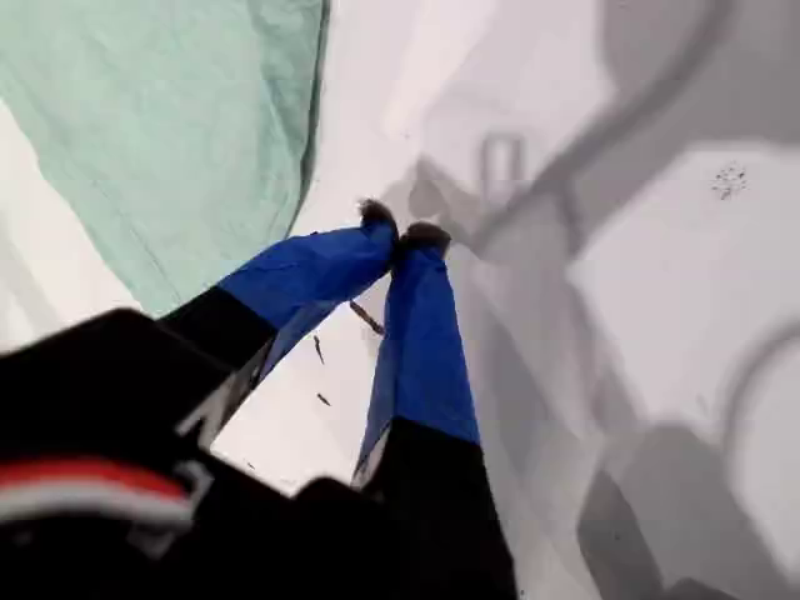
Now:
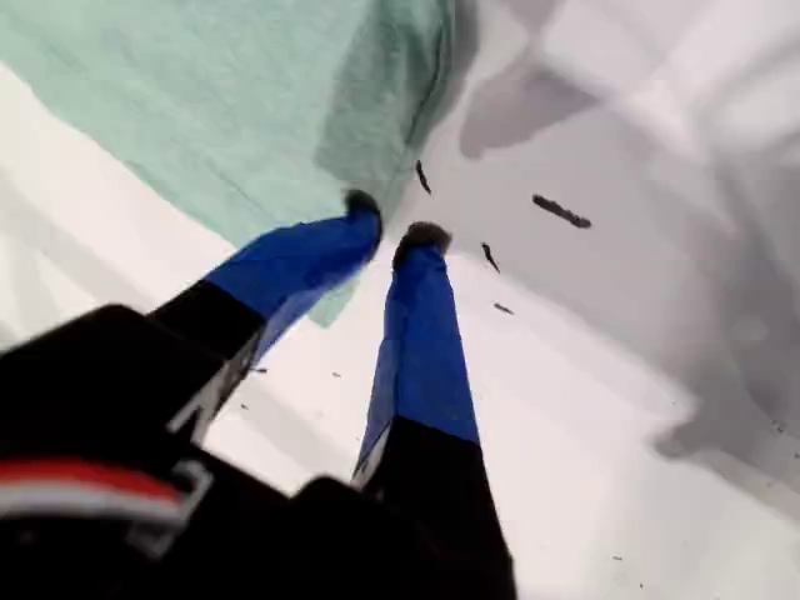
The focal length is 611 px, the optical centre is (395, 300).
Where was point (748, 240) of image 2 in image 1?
[499, 368]
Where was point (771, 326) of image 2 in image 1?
[512, 448]
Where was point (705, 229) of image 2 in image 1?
[472, 352]
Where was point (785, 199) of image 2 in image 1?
[523, 339]
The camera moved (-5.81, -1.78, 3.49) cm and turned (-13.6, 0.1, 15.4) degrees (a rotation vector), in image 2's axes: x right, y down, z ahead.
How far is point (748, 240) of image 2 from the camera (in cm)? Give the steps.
In image 1: (499, 368)
Lens distortion: small
Corrected for the turn = (499, 368) rotated by (13.6, -0.1, -15.4) degrees = (494, 194)
Parallax in x = 494 − 748 = -254 px
Pixels from centre = 494 − 395 = 99 px
Depth = (focal length × move right − pixels from centre × move ahead) ÷ parallax = (611 × (-5.81) − 99 × 3.49) ÷ (-254) = (-3549.91 − 345.51) ÷ (-254) = -3895.42 ÷ (-254) = 15.3 cm
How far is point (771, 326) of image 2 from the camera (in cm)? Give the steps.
In image 1: (512, 448)
Lens distortion: small
Corrected for the turn = (512, 448) rotated by (13.6, -0.1, -15.4) degrees = (523, 267)
Parallax in x = 523 − 771 = -248 px
Pixels from centre = 523 − 395 = 128 px
Depth = (focal length × move right − pixels from centre × move ahead) ÷ parallax = (611 × (-5.81) − 128 × 3.49) ÷ (-248) = (-3549.91 − 446.72) ÷ (-248) = -3996.63 ÷ (-248) = 16.1 cm
